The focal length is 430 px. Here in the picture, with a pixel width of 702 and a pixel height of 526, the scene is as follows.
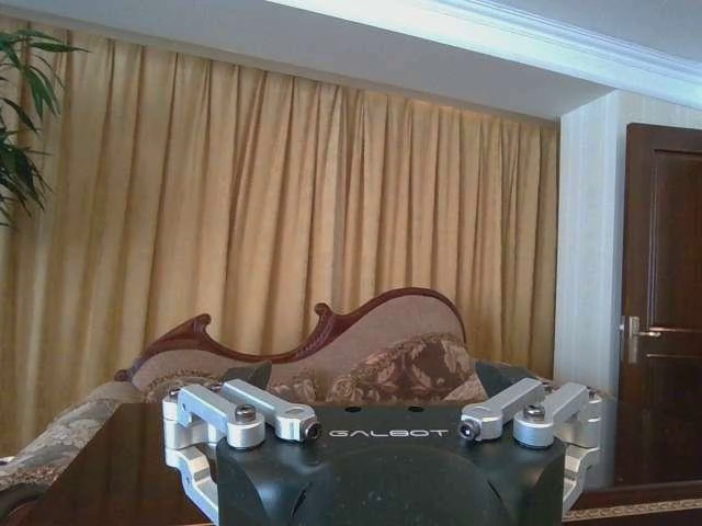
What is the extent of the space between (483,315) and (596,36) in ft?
5.88

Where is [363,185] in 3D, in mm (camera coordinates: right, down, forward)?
(70, -543, 2809)

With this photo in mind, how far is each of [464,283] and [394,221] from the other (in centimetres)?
66.3

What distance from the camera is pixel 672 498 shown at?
2.103 ft

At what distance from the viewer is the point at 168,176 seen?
8.026 feet

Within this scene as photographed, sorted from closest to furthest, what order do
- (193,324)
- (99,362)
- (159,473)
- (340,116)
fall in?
1. (159,473)
2. (193,324)
3. (99,362)
4. (340,116)

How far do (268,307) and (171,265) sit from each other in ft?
1.96

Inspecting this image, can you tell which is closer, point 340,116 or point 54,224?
point 54,224

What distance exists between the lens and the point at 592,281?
245.0cm

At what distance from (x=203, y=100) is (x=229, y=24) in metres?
0.58

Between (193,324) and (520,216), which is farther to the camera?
(520,216)

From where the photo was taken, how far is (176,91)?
2.46 m

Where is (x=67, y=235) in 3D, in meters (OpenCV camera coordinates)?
(-1.520, -0.183, 2.281)

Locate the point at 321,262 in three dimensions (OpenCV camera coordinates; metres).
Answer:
(-0.190, -0.042, 2.661)

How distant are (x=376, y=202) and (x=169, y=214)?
126.4 cm

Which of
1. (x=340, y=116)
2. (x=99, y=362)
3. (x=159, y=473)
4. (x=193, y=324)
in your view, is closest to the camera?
(x=159, y=473)

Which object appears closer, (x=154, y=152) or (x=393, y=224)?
(x=154, y=152)

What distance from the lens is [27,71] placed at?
6.099 feet

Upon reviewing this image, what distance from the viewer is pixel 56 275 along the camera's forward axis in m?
2.26

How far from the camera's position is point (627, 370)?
219.8 centimetres

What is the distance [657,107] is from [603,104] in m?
0.31

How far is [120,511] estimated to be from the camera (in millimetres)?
468

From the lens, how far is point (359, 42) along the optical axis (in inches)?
83.34
